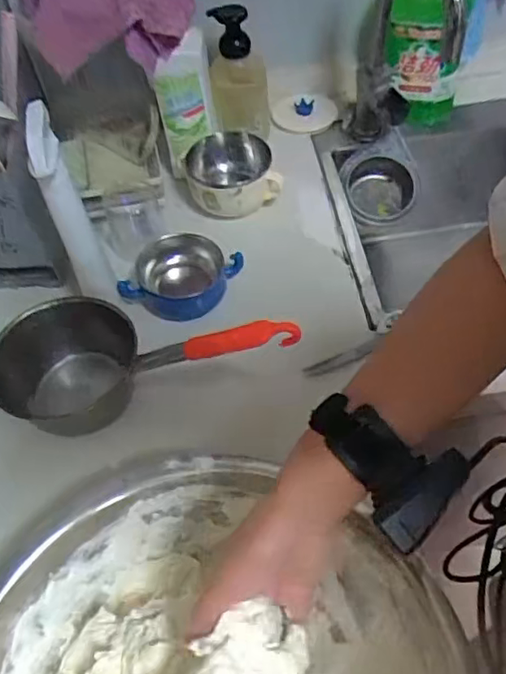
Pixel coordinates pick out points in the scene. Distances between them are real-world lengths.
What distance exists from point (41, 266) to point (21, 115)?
195mm

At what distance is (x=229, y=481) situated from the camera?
523 millimetres

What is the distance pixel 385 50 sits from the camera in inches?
35.02

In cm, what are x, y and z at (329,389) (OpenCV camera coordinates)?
(9.0, 6.3, 69.9)

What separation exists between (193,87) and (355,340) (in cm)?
41.8

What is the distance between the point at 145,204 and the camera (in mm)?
828

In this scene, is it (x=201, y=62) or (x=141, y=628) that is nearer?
(x=141, y=628)

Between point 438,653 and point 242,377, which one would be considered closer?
point 438,653

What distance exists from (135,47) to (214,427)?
46.4 cm

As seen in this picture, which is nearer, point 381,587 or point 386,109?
point 381,587

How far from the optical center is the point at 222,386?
70.1 cm

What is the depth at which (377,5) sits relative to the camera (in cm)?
84.9

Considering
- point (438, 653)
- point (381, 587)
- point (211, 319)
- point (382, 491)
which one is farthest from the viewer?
point (211, 319)

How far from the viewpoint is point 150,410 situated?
2.227 feet

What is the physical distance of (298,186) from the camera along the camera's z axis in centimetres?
101.7

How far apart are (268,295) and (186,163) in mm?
236

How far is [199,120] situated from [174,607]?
648 millimetres

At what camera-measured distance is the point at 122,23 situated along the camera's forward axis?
0.70 metres

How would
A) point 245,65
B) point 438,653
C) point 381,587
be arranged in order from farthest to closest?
1. point 245,65
2. point 381,587
3. point 438,653

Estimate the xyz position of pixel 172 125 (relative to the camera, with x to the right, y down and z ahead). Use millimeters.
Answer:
(-116, -304, 865)

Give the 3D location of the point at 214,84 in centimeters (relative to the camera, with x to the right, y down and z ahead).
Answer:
(-5.5, -36.4, 86.7)

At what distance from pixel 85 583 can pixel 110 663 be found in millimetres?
102

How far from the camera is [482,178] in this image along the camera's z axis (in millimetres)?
1058
